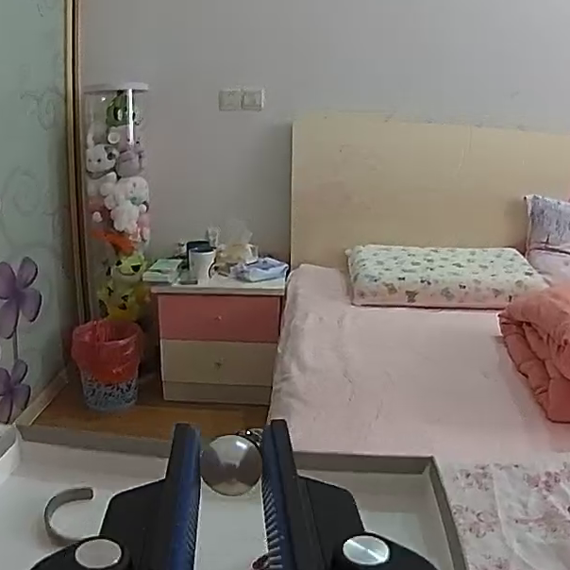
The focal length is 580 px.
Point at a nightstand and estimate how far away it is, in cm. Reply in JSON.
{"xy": [219, 330], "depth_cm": 208.5}
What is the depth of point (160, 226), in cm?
240.1
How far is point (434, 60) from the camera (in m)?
2.07
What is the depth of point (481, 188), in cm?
210.2
